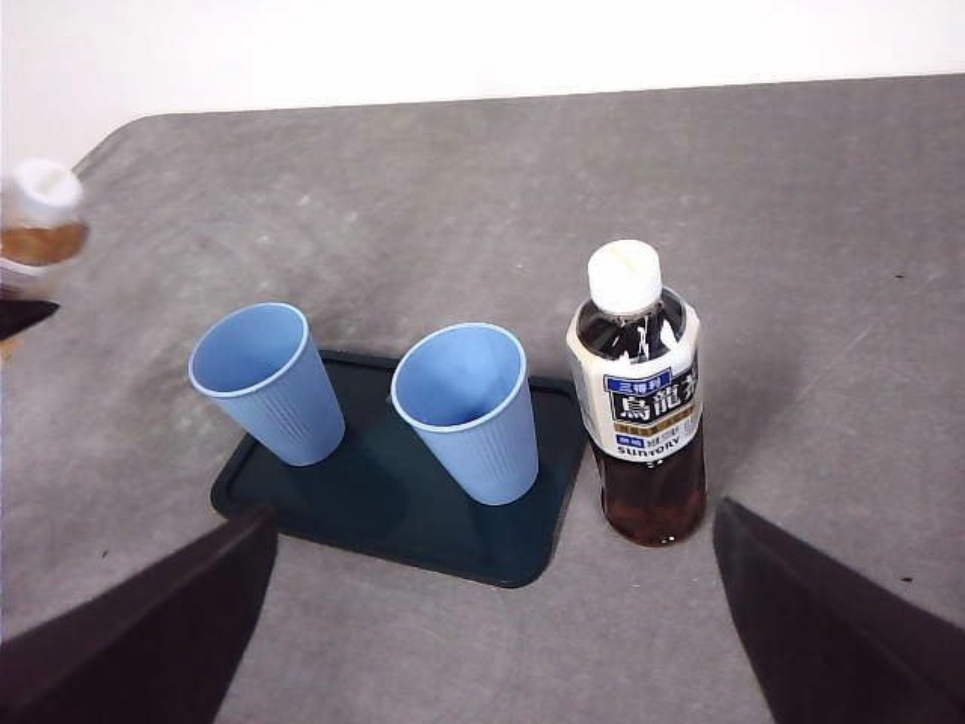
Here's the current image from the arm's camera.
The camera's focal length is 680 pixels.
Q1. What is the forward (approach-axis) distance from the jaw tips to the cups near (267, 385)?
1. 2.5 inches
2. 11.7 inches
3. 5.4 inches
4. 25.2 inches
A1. 2.

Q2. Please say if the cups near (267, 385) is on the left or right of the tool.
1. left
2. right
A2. 1.

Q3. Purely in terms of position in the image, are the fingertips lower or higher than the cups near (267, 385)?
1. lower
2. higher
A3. 1.

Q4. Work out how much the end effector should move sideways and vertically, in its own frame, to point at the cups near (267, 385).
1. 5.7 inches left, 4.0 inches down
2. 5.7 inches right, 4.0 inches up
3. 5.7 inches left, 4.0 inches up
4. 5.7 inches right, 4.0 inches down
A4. 1.

